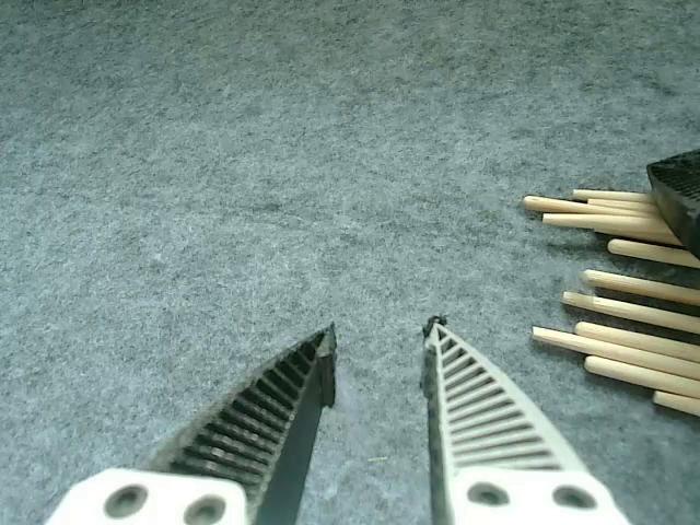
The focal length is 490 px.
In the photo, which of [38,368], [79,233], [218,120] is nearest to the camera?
[38,368]

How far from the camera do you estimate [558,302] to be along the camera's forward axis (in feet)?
0.597

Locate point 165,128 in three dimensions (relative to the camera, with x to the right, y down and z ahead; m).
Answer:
(-0.102, -0.073, 0.272)

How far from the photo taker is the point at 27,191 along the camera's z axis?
0.267 metres

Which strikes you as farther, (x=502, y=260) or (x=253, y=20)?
(x=253, y=20)

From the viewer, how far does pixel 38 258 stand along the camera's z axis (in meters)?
0.241

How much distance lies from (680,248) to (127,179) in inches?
9.86

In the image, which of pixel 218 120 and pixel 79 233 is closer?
pixel 79 233

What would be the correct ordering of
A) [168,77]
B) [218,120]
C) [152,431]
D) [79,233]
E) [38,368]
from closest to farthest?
[152,431] < [38,368] < [79,233] < [218,120] < [168,77]

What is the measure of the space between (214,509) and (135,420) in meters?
0.137

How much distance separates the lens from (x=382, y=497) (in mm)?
160

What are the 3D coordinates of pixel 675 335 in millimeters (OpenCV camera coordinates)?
(111, 25, 169)

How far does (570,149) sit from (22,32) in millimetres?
379

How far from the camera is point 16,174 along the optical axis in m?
0.276

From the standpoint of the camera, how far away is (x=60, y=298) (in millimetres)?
226

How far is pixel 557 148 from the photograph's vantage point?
217mm

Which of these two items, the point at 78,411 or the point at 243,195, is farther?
the point at 243,195

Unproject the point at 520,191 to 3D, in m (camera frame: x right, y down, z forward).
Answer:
(0.072, -0.029, 0.209)

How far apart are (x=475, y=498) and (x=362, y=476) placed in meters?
0.103

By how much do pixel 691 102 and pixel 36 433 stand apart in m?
0.306

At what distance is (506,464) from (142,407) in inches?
6.15

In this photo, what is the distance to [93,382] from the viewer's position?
0.201 meters

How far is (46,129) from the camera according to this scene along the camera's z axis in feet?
0.956
